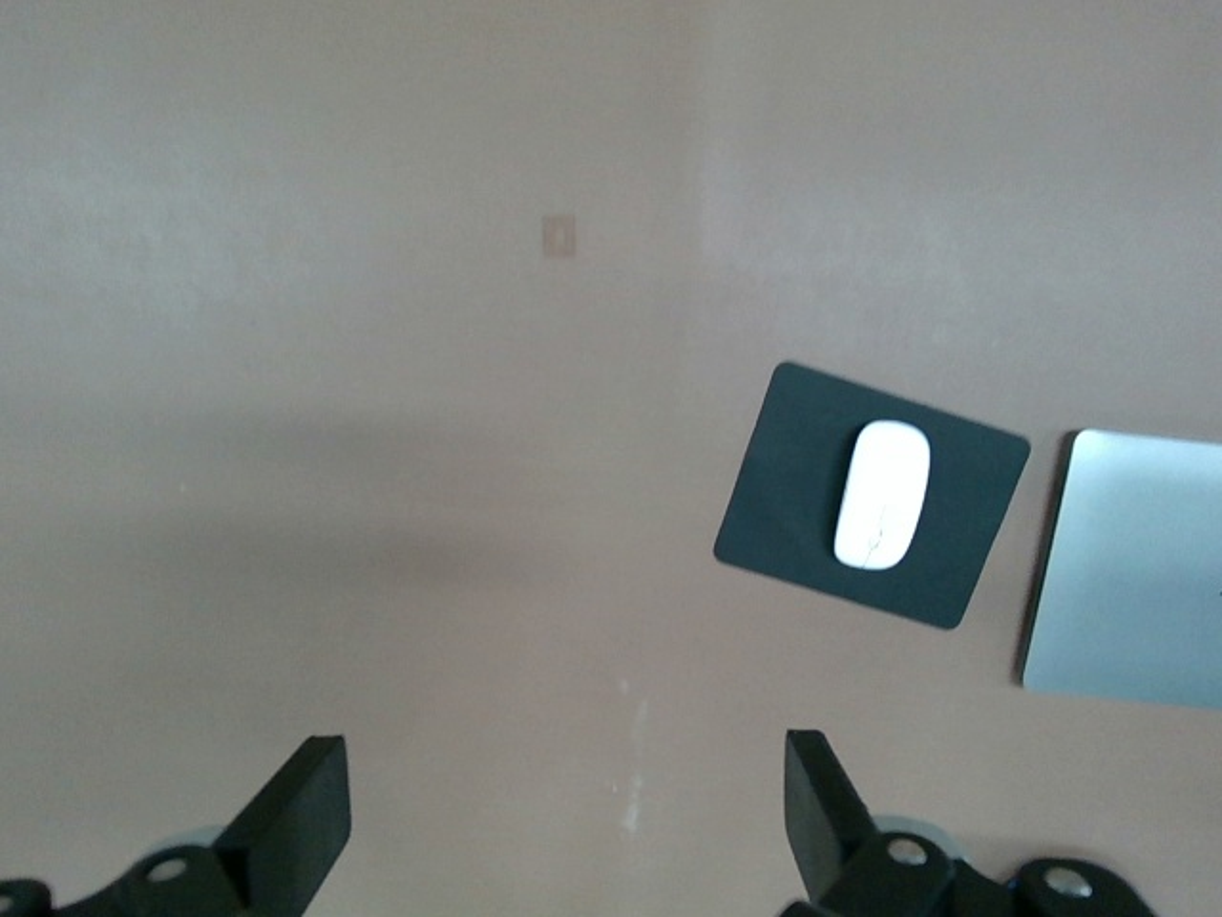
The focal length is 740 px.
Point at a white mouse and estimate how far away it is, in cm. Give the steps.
Location: (888, 469)
Edges: (867, 568), (900, 423)
Span in pixels = √((900 - 867)² + (568 - 423)²) = 149 px
True span ≈ 11.2 cm
Depth = focal length · true span / span in pixels = 740 · 11.2 / 149 = 55.6 cm
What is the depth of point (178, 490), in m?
0.57
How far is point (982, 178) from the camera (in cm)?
52.7
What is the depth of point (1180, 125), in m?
0.52
